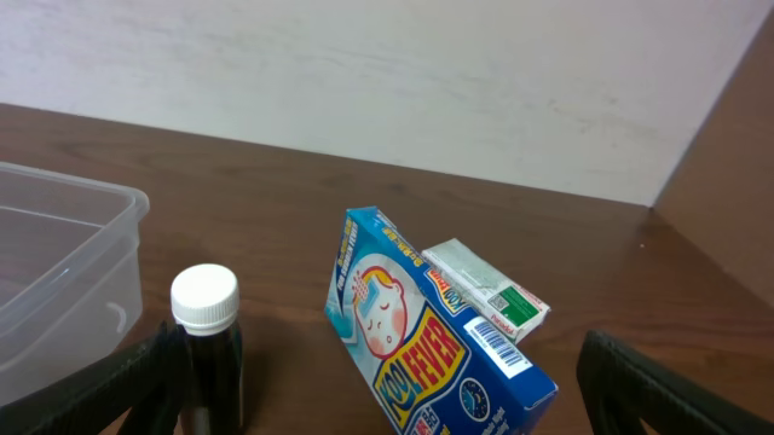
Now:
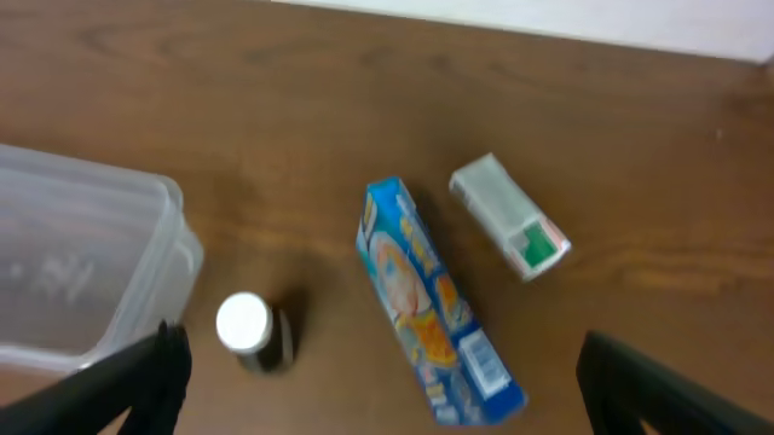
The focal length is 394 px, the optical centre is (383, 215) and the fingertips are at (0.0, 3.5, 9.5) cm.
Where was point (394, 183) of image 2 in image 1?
[373, 207]
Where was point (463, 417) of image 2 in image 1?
out of view
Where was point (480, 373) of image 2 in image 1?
[494, 356]
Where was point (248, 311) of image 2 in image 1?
[212, 276]
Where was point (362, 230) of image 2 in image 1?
[335, 280]
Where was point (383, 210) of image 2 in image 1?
[363, 225]
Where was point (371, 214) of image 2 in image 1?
[350, 240]
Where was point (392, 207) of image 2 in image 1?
[372, 221]
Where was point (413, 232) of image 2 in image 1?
[397, 238]
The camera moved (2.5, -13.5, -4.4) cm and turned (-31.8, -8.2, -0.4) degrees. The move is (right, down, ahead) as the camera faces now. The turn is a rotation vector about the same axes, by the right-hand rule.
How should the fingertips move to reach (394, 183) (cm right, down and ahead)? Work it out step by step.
Same point in image 1: (373, 207)
Lens distortion: small
With the camera's turn undone = (373, 207) rotated by (31.8, 8.2, 0.4) degrees = (436, -42)
Parallax in y = -42 - 183 = -225 px
Pixels from centre = -42 - 215 = -257 px
Depth = (focal length * move down - pixels from centre * move ahead) / parallax = (394 * (-13.5) - (-257) * (-4.4)) / (-225) = (-5319 - 1130.8) / (-225) = -6449.8 / (-225) = 28.7 cm
Right of the camera = (x - centre x) * depth / focal length = (394 - 383) * 28.7 / 394 = 0.8 cm
Down from the camera = (y - centre y) * depth / focal length = (183 - 215) * 28.7 / 394 = -2.3 cm
Offset = (right, down, depth) - fingertips = (0.8, -2.3, 28.7) - (0.0, 3.5, 9.5) = (0.8, -5.8, 19.2) cm
Between the fingers? no
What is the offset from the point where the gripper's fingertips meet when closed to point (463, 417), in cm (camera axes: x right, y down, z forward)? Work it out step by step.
Same point in image 1: out of view, so can't triangulate
Depth ~ 26.1 cm
Right of the camera ~ 5.4 cm
Down from the camera ~ 13.5 cm
Offset = (right, down, depth) - fingertips = (5.4, 13.5, 26.1) - (0.0, 3.5, 9.5) = (5.4, 10.0, 16.6) cm
Between the fingers? no
